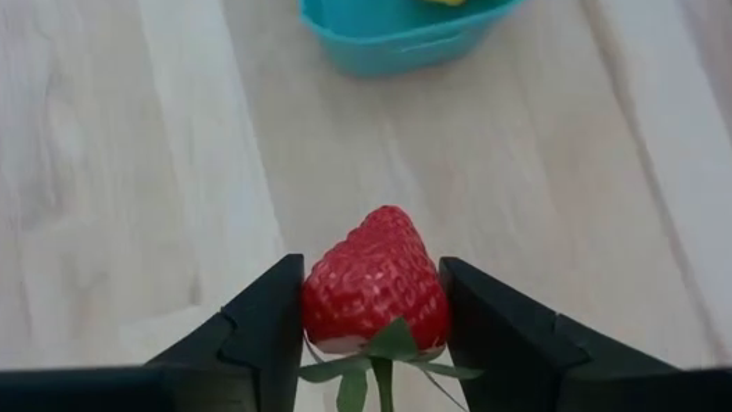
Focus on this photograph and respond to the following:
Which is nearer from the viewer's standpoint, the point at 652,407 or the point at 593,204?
the point at 652,407

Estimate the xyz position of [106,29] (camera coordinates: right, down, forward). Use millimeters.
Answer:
(-145, -99, 240)

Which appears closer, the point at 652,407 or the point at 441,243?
the point at 652,407

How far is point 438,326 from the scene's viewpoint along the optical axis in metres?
0.090

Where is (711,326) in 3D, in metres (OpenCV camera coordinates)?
(0.164, 0.057, 0.223)

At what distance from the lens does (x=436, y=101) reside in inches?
9.29

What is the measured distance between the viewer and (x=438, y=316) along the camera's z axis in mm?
90

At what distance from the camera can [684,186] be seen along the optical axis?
9.10 inches

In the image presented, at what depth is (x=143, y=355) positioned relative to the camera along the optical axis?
0.220m

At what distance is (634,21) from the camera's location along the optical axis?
0.241 metres

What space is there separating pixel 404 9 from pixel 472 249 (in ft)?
0.431

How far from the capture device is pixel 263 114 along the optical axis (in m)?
0.235

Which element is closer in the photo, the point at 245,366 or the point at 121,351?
the point at 245,366

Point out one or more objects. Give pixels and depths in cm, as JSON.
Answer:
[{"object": "red strawberry", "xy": [374, 282], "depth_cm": 8.7}]

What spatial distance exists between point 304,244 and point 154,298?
82mm

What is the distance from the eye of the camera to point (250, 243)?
22.7 cm

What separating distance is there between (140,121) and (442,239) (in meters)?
0.171
